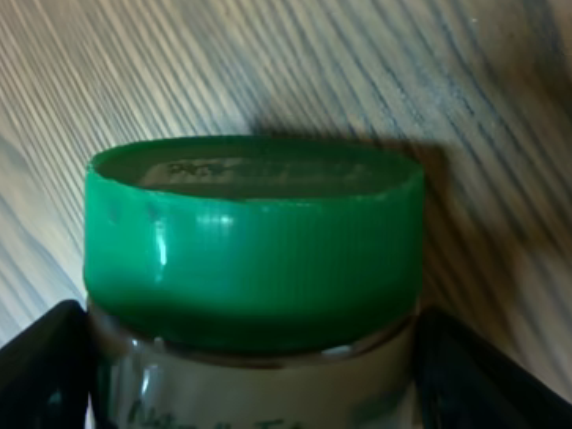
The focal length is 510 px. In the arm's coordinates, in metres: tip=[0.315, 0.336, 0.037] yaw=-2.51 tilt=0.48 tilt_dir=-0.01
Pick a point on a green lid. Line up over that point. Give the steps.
Green lid: pixel (256, 231)
Spot straight below the gripper: (265, 331)
Gap right in the image ≈ 0.006 m
Gap up in the image ≈ 0.025 m
Image right, in the arm's axes = (cos(yaw), sin(yaw)) = (cos(-2.51), sin(-2.51)) = (-0.807, -0.590)
Image up, in the arm's axes = (-sin(yaw), cos(yaw)) = (0.590, -0.807)
Move = gap right × image right + gap up × image up = 0.006 × (-0.807, -0.590) + 0.025 × (0.590, -0.807) = (0.010, -0.024) m
Goal = tip + move = (0.315, 0.336) + (0.010, -0.024) = (0.325, 0.312) m
Distance to move = √(0.010² + (-0.024)²) = 0.026 m
Lined up before moving (within 0.02 m)? 0.026 ≥ 0.02, so no
